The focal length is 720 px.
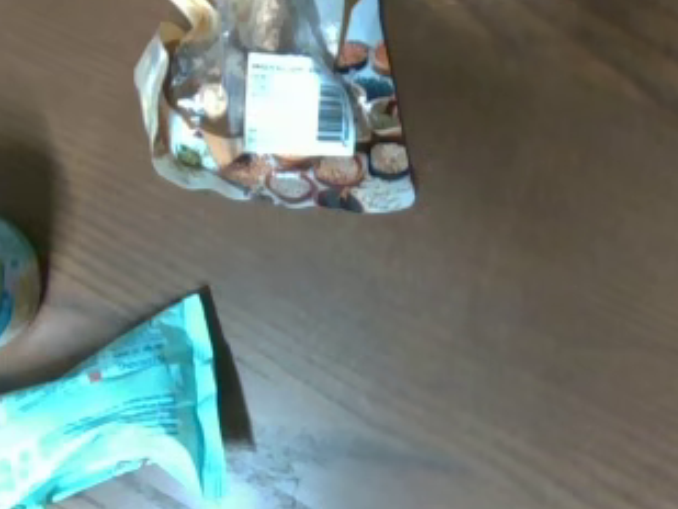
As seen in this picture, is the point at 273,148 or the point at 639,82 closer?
the point at 273,148

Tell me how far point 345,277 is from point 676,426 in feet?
0.516

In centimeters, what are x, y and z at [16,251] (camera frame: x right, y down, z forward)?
(-14.3, -0.1, 30.6)

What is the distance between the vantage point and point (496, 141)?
323 millimetres

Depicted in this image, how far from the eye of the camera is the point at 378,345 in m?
0.322

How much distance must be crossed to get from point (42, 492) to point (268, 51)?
205 millimetres

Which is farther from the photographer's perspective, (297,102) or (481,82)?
(481,82)

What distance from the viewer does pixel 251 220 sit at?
327 mm

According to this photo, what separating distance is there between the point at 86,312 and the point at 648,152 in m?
0.264

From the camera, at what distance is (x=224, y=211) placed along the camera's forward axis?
327 millimetres

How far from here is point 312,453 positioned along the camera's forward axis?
32.1 cm

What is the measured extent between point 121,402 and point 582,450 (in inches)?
7.82

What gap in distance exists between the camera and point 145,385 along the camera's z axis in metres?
0.288

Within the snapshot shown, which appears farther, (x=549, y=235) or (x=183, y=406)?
(x=549, y=235)

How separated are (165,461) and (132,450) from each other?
0.047 feet

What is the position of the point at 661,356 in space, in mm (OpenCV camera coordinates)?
(139, 44, 317)

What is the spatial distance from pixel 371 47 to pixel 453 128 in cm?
5.1

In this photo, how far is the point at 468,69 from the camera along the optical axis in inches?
12.78

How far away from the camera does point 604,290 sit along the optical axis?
0.319 m

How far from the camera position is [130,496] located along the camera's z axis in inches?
12.77

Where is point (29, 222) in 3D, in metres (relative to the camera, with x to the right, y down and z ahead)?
(-0.148, -0.015, 0.331)
